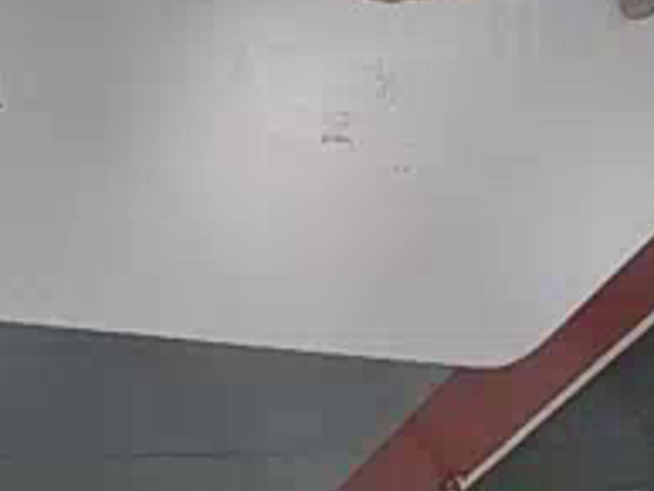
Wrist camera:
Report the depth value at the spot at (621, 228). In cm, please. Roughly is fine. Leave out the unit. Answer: 53
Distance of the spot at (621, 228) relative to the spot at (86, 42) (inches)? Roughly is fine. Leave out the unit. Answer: 16
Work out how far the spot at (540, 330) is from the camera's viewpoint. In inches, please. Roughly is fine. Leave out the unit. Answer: 23
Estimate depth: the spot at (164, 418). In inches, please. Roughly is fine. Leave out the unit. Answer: 71
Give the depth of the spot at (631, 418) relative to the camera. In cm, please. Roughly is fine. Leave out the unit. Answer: 385
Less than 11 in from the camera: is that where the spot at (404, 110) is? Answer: nope
